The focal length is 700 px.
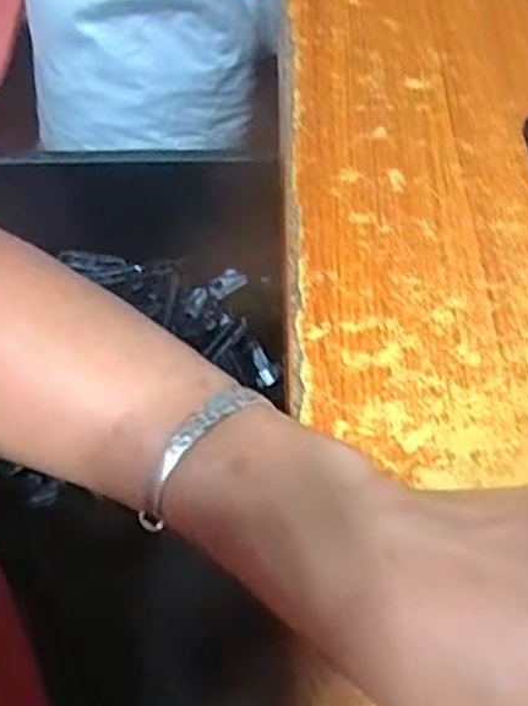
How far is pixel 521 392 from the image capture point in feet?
0.946

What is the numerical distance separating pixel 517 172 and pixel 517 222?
0.035m

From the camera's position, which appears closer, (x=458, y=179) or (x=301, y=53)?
(x=458, y=179)

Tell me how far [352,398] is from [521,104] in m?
0.211

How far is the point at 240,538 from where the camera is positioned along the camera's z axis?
0.697 feet

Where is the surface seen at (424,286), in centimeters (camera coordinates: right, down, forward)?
(7.2, -3.0, 31.1)

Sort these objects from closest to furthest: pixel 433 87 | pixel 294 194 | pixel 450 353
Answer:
pixel 450 353 < pixel 294 194 < pixel 433 87

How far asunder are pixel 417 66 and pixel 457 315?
0.168m

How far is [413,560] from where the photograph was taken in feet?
0.634

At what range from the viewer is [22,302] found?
0.828 feet

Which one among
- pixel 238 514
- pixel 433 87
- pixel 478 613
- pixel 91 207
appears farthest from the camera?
pixel 91 207

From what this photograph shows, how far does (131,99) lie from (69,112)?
0.288 feet

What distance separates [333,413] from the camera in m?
0.277

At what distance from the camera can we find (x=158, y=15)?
2.336ft

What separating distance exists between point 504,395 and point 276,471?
0.399 ft

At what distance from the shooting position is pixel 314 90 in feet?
1.214

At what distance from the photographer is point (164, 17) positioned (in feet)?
2.344

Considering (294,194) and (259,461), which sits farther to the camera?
(294,194)

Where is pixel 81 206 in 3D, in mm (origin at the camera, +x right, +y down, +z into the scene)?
(-194, -157, 757)

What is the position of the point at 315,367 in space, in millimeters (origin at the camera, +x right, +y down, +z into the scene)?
(21, 6, 286)

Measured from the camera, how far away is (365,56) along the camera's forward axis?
39.0cm

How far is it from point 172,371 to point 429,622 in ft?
0.362

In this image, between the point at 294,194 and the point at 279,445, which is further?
the point at 294,194
